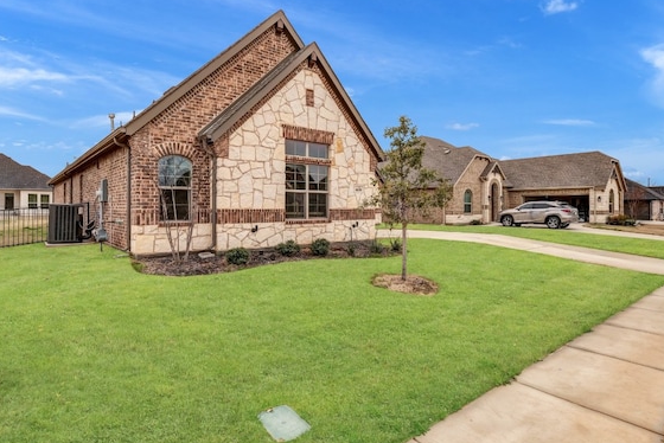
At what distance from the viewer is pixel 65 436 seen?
3247 millimetres

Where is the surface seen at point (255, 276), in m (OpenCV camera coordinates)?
(-1.77, 1.27, 8.78)

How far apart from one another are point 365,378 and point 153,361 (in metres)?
2.60

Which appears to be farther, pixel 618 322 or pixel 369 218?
pixel 369 218

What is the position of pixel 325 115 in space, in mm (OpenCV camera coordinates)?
(-231, -3782, 13207)

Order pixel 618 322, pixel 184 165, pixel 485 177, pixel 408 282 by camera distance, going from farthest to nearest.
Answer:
1. pixel 485 177
2. pixel 184 165
3. pixel 408 282
4. pixel 618 322

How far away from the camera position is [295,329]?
577cm

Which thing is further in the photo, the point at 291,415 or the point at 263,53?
the point at 263,53

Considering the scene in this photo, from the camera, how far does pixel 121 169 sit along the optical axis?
11.7 m

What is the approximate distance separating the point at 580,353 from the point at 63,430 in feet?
20.0

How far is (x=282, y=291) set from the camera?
7658 mm

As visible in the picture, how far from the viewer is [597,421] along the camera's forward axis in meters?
3.66

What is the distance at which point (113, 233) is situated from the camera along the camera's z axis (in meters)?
13.0

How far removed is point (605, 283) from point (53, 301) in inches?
469

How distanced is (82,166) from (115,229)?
665 cm

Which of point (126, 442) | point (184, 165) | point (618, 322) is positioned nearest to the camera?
point (126, 442)

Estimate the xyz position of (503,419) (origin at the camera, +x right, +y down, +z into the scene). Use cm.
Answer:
(164, 190, 366)

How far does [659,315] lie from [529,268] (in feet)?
12.0

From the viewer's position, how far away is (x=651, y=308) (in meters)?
7.41

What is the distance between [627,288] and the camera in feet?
29.1

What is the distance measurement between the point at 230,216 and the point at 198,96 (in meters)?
3.89

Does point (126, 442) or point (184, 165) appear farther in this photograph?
point (184, 165)

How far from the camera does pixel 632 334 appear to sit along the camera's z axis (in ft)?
19.7
